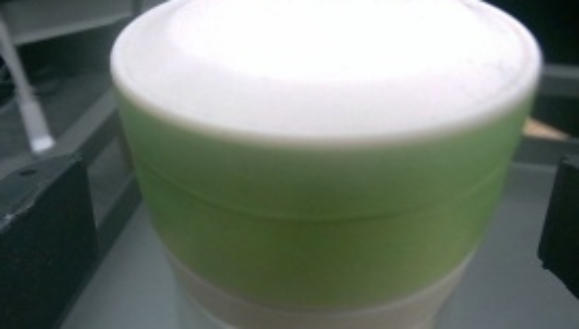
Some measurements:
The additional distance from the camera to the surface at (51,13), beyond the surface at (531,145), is 1.32 m.
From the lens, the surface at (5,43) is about 1.45 m away.
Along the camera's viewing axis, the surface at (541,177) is 0.24 m out.
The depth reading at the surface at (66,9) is 1.59 m.
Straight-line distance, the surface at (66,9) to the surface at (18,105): 0.39 m.
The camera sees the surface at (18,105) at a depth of 1.64 m.
